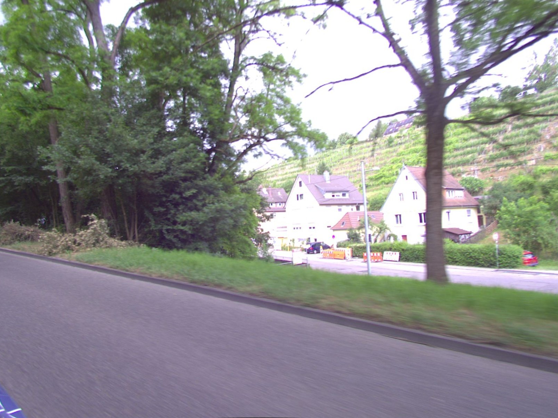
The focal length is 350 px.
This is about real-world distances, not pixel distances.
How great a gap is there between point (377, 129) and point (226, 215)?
21.2 feet

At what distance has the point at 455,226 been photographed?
43469mm

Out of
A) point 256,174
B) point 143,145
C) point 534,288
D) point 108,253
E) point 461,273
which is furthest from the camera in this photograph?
point 461,273

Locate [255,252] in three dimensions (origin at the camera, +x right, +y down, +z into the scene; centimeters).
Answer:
(-132, 232, 1932)

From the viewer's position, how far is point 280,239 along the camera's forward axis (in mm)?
70575

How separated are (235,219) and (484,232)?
3898cm

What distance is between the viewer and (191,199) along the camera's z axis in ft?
47.5

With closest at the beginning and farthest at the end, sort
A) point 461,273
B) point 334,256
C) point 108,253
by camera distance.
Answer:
point 108,253, point 461,273, point 334,256

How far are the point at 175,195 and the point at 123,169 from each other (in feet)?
8.02

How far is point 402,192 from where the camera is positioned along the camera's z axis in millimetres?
45306

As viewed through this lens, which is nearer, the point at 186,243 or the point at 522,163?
the point at 522,163

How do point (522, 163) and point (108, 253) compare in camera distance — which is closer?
point (522, 163)

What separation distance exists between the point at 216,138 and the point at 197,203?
2.99 meters

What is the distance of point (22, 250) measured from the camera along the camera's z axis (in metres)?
12.8

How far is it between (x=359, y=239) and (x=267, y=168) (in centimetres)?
3188

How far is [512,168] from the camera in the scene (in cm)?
5902

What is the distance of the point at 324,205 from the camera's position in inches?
2354

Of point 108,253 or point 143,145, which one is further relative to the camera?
point 143,145

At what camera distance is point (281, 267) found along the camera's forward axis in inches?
1581

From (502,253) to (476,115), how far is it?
26465 mm

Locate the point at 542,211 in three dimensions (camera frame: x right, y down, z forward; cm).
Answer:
(2414, 26, 3318)

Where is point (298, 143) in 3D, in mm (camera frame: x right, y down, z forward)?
(1008, -3443, 18893)

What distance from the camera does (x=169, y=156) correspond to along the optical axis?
1364 cm
